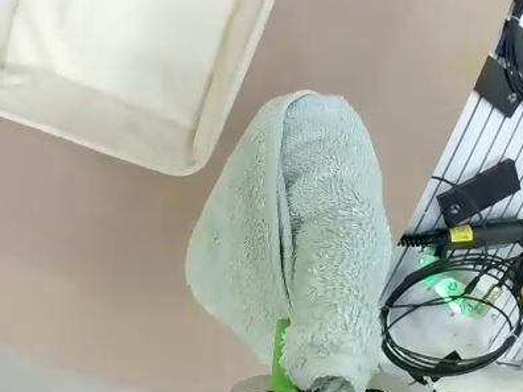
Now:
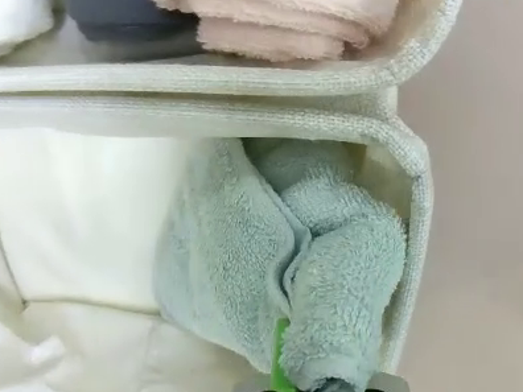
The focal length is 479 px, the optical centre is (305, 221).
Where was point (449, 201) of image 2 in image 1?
[298, 59]
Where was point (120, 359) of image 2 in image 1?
[66, 95]
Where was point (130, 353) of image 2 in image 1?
[73, 95]
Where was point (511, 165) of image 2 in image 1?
[339, 48]
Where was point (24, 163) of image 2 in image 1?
out of view
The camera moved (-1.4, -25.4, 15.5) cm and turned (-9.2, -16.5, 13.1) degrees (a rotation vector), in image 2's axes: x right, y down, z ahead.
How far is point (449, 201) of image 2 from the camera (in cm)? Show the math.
Match in image 1: (298, 59)
Lens distortion: too large to triangulate
Estimated depth ≈ 30.6 cm
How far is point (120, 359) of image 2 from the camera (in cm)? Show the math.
Match in image 1: (66, 95)
Lens distortion: too large to triangulate
Estimated depth ≈ 31.1 cm
